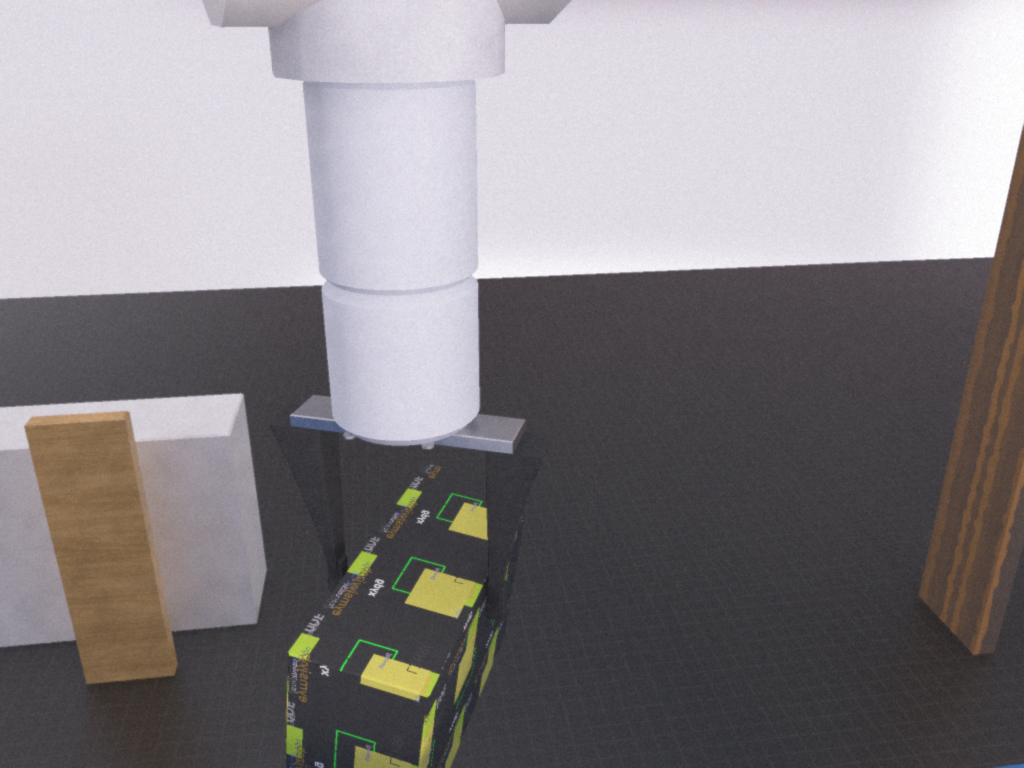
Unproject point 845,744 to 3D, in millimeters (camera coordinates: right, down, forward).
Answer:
(589, 636, 1559)

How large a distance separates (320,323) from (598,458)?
155.9 cm

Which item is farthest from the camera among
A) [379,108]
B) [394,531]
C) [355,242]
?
[394,531]

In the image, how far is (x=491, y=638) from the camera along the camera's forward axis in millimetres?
459

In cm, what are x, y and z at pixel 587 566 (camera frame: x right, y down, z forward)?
(17.5, 42.4, 205.2)

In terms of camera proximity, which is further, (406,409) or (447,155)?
(406,409)

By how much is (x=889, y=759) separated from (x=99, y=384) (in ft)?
8.67

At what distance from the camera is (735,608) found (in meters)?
1.91

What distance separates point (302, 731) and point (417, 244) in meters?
0.20

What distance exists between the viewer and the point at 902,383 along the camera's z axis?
119.62 inches

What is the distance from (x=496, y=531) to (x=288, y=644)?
61.61 inches

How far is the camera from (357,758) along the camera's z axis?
352 millimetres

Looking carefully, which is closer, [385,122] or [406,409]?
[385,122]

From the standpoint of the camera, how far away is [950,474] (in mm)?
1807

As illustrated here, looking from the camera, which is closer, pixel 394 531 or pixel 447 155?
pixel 447 155

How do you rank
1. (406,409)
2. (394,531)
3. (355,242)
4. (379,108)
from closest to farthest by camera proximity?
1. (379,108)
2. (355,242)
3. (406,409)
4. (394,531)

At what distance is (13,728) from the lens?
1.59 meters

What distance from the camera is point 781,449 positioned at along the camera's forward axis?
8.496ft

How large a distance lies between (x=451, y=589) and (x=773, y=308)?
3612mm

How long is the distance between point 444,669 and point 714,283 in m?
3.94

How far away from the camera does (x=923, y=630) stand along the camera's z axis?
184.2 cm

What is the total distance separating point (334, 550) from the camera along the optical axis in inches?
16.13

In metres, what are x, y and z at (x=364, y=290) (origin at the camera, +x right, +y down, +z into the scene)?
(-0.054, -0.034, 0.325)
